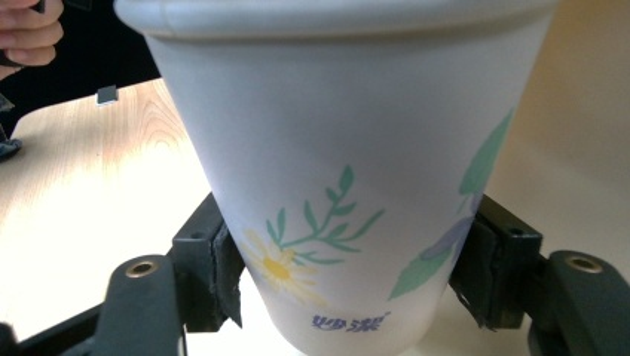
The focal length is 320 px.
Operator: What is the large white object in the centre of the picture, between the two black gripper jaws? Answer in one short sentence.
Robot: It is a paper cup.
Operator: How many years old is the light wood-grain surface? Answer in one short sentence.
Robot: I can't tell its age from the photo.
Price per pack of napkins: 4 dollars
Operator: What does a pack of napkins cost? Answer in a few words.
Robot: 4 dollars
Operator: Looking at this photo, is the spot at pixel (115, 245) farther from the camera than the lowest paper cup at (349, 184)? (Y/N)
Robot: Y
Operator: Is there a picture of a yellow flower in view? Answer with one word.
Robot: Yes
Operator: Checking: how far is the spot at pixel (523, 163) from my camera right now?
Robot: 21.3 cm
